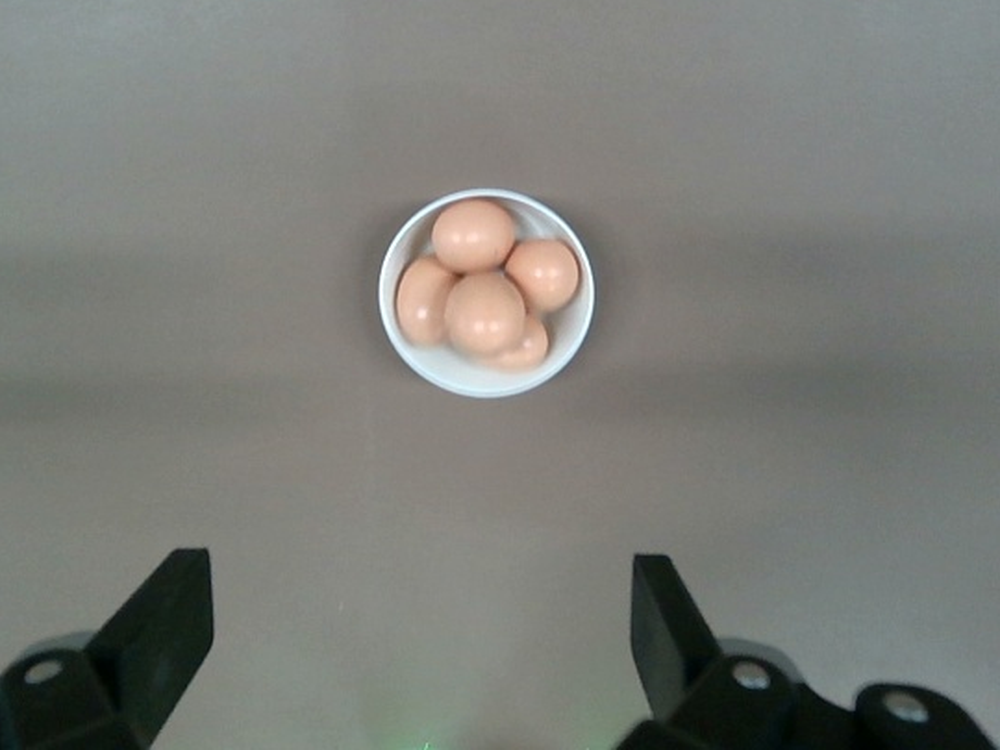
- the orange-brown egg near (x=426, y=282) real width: 29 millimetres.
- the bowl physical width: 120 millimetres.
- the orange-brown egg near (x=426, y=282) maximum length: 49 millimetres.
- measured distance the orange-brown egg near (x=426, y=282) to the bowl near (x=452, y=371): 57 millimetres.
